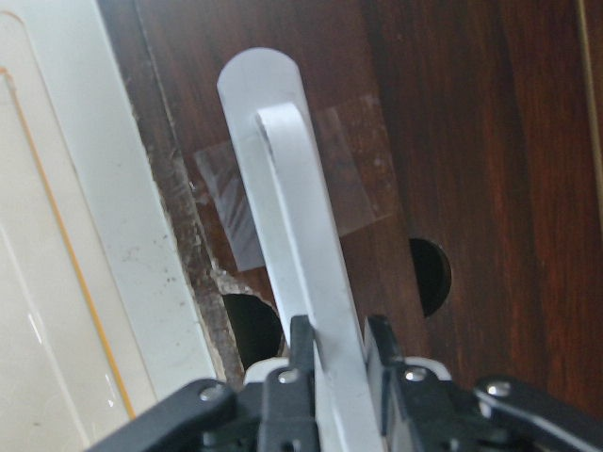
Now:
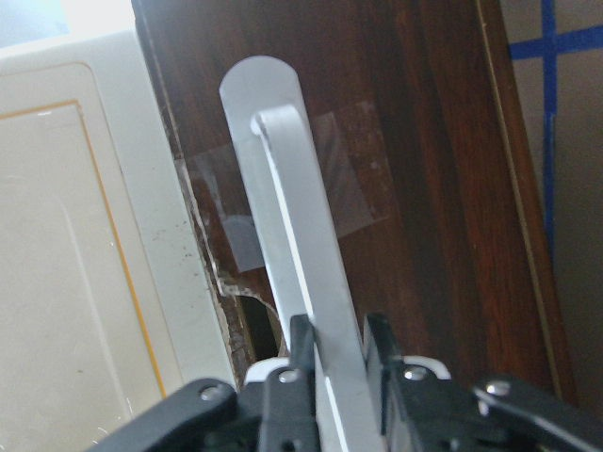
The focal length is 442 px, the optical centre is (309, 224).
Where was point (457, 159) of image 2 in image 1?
[527, 149]
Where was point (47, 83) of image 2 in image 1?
out of view
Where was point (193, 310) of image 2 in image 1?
[180, 348]
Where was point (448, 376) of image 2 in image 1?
on the gripper
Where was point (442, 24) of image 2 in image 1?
out of view
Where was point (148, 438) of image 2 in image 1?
on the gripper
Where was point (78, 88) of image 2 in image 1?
[5, 50]
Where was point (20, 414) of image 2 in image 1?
out of view
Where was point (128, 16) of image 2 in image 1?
out of view
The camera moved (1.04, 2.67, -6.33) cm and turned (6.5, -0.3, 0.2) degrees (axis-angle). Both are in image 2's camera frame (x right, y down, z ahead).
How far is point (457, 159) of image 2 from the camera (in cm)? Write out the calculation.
In image 1: (527, 149)
Lens distortion: small
Corrected for the turn = (527, 149) rotated by (-6.5, 0.3, -0.2) degrees = (527, 199)
Parallax in x = 527 - 457 = 70 px
Pixels from centre = 527 - 309 = 218 px
Depth = (focal length · move right - pixels from centre · move ahead) / parallax = (442 · 1.04 - 218 · (-6.33)) / 70 = (459.68 - (-1379.94)) / 70 = 1839.62 / 70 = 26.3 cm
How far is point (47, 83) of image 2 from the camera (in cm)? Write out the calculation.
In image 1: out of view, so can't triangulate
Estimated depth ≈ 22.8 cm
